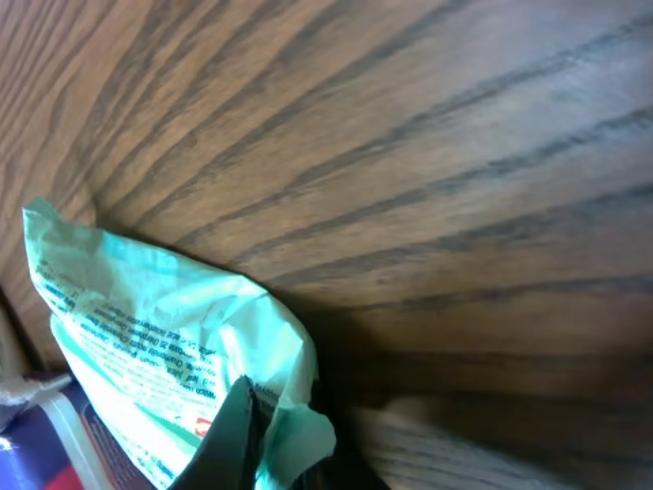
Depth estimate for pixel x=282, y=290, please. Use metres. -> 0.100
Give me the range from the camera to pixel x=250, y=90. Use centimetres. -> 8.4
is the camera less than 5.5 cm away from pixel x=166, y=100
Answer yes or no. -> No.
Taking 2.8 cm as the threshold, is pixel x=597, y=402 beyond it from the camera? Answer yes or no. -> Yes.
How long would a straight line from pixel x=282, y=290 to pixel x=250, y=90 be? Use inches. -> 1.7
